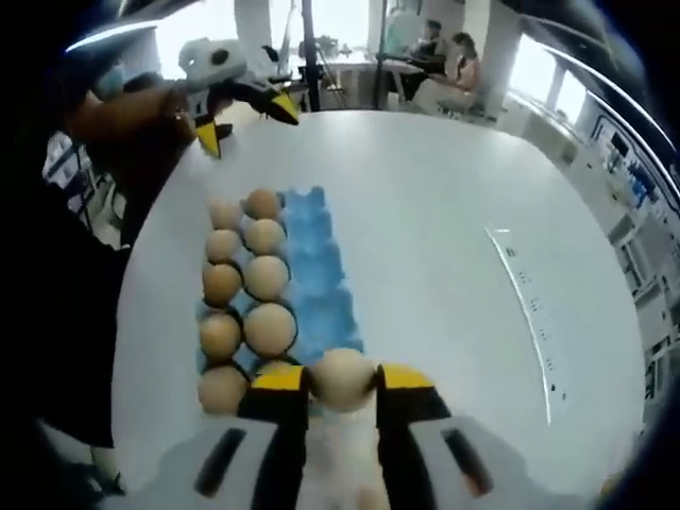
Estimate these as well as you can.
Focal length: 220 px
- What is the depth value of the egg at (342, 380)?
A: 2.2 cm
B: 4.5 cm
C: 9.2 cm
- C
- From point (496, 165), how far is the egg at (342, 380)?
A: 53.9 cm
B: 170.9 cm
C: 95.9 cm
D: 304.3 cm
- A
- Estimate the real-world distance between point (395, 238) and point (217, 143).
A: 11.6 cm
B: 22.2 cm
- B
- Can you see whether point (395, 238) or point (496, 165) is farther from the camera?
A: point (496, 165)
B: point (395, 238)
- A
- depth from camera for point (519, 230)
A: 27.8 cm
B: 53.6 cm
C: 14.5 cm
- A
- Point (406, 234) and point (270, 254): which is further from the camera?
A: point (406, 234)
B: point (270, 254)
- A
